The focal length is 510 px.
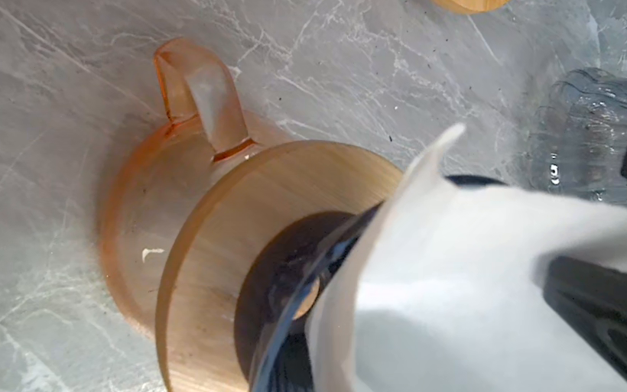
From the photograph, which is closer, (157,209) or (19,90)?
(19,90)

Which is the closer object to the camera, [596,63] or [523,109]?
[523,109]

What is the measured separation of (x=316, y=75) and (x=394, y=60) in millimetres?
53

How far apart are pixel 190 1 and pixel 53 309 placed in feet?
0.45

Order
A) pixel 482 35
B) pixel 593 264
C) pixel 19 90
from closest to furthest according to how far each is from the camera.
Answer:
1. pixel 593 264
2. pixel 19 90
3. pixel 482 35

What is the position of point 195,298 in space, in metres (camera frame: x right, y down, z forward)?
(-0.033, 0.025, 0.143)

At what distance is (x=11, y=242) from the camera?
20.5 cm

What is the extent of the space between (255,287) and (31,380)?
0.13 m

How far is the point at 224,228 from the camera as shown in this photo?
0.471ft

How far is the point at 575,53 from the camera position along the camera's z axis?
37.9 cm

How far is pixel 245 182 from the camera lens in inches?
5.68

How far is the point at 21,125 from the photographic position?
200 mm

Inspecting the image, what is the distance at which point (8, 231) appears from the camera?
0.20m

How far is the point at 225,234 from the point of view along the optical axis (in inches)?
5.66

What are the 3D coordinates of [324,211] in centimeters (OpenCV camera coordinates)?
(0.3, 0.4, 15.9)

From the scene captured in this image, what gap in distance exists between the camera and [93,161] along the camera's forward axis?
0.22 metres

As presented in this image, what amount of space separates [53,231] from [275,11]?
0.453ft

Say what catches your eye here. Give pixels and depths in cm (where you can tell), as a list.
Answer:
- ribbed glass (612,133)
- carafe (142,208): 22.5 cm
